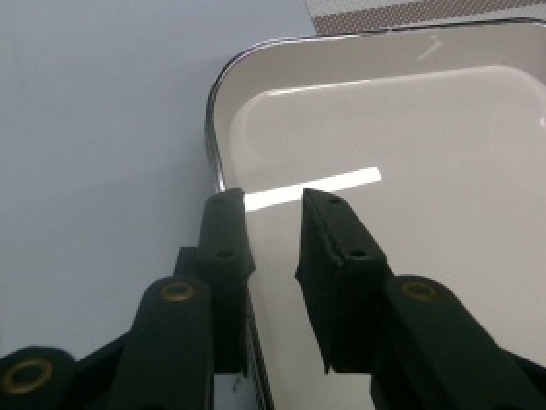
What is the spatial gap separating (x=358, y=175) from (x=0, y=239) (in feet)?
0.424

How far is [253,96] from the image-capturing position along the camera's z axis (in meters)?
0.157

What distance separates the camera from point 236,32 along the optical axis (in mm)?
177

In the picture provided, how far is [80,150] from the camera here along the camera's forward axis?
149 millimetres

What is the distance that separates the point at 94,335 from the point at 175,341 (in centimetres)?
8.7

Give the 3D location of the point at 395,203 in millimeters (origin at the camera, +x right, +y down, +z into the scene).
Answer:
(45, -1, 162)

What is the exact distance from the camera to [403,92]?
0.177 metres

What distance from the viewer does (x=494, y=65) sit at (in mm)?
181

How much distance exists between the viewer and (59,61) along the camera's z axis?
0.159 m

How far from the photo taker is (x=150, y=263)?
142 mm

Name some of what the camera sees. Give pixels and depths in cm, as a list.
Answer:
- plate [442,189]: 16.8 cm

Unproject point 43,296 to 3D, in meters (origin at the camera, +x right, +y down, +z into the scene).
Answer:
(-0.076, 0.030, 0.132)

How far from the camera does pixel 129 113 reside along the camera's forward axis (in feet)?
0.516

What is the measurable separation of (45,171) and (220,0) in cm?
10.4

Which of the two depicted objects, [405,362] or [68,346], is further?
[68,346]

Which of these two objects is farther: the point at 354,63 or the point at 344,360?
the point at 354,63

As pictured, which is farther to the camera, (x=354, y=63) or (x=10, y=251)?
(x=354, y=63)
